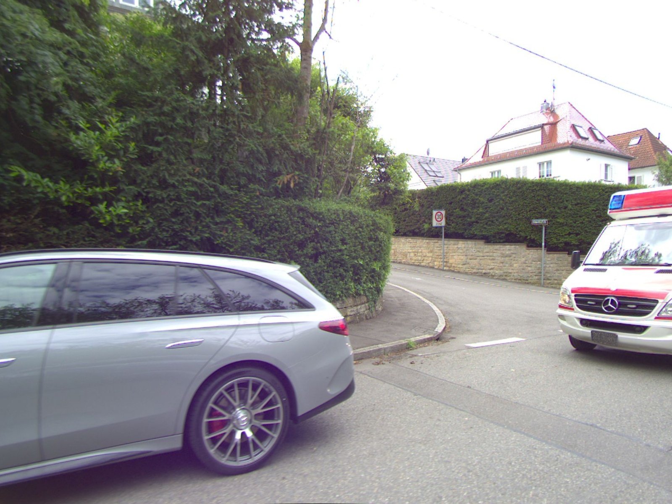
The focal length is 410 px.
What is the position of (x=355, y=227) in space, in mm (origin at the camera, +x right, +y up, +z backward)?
(404, 479, -8560)

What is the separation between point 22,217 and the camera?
17.8ft

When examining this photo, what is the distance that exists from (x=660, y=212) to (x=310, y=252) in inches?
236

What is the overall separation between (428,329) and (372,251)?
214 centimetres

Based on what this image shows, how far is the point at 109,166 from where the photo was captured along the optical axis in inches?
216

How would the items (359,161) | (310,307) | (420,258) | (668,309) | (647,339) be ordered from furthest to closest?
1. (420,258)
2. (359,161)
3. (668,309)
4. (647,339)
5. (310,307)

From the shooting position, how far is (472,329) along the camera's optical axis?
8812mm

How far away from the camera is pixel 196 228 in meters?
6.13

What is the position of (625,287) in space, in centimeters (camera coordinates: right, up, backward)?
(410, -49, -605)

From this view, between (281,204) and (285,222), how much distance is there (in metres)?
0.31

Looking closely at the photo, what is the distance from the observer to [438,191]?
22.5 meters

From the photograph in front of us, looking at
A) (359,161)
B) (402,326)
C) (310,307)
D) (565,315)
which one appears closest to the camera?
(310,307)

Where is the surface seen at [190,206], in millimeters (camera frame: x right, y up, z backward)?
(-2141, 649, -6018)

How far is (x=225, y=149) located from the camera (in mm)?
6224

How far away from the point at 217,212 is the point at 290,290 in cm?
342

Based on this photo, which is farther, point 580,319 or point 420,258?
point 420,258

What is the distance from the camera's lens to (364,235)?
29.3 feet

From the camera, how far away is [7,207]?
16.3 ft

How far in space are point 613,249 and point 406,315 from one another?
4.21 meters

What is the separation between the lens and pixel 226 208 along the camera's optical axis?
6.36 m

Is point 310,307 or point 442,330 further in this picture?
point 442,330

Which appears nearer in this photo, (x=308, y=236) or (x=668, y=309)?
(x=668, y=309)

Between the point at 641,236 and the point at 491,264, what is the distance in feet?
42.7
